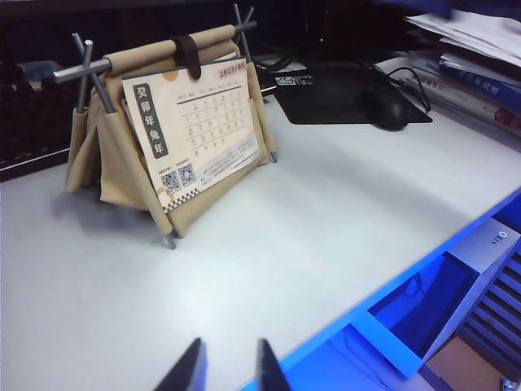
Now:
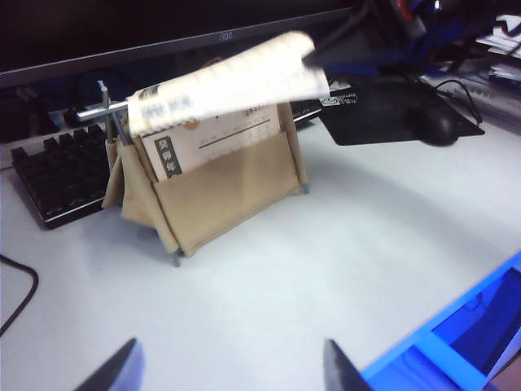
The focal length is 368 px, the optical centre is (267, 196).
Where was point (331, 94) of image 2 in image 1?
[287, 74]
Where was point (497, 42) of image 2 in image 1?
[448, 33]
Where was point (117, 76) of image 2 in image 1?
[52, 30]
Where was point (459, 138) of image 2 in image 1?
[408, 124]
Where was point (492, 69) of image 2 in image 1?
[443, 59]
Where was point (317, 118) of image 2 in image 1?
[273, 96]
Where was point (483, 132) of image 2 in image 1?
[431, 120]
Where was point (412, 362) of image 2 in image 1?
[354, 345]
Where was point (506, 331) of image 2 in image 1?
[442, 315]
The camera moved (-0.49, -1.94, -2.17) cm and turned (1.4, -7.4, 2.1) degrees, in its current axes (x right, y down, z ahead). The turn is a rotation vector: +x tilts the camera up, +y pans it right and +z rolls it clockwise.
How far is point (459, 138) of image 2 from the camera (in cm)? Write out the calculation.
Match in image 1: (408, 124)
Lens distortion: small
With the camera's turn undone = (408, 124) rotated by (-1.4, 7.4, -2.1) degrees = (462, 123)
Parallax in y = 123 − 138 = -15 px
Pixels from centre = 123 − 196 = -73 px
Depth = (focal length × move down − pixels from centre × move ahead) ÷ parallax = (368 × (-1.94) − (-73) × (-2.17)) ÷ (-15) = (-713.92 − 158.41) ÷ (-15) = -872.33 ÷ (-15) = 58.2 cm
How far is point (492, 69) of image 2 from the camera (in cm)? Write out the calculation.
Match in image 1: (443, 59)
Lens distortion: small
With the camera's turn undone = (443, 59) rotated by (-1.4, 7.4, -2.1) degrees = (498, 52)
Parallax in y = 52 − 69 = -17 px
Pixels from centre = 52 − 196 = -144 px
Depth = (focal length × move down − pixels from centre × move ahead) ÷ parallax = (368 × (-1.94) − (-144) × (-2.17)) ÷ (-17) = (-713.92 − 312.48) ÷ (-17) = -1026.4 ÷ (-17) = 60.4 cm
